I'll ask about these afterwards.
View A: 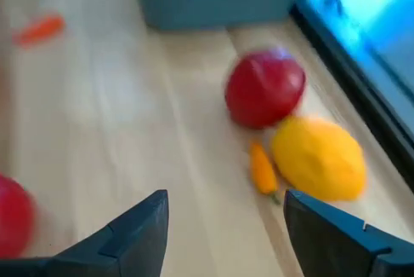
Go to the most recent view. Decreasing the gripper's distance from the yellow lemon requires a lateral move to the right.
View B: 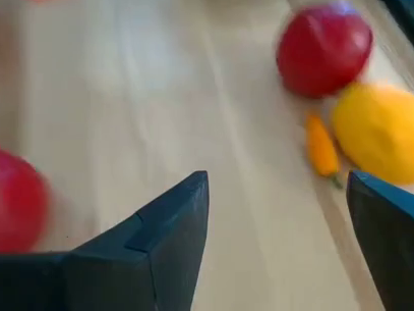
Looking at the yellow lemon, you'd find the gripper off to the left in this shot.
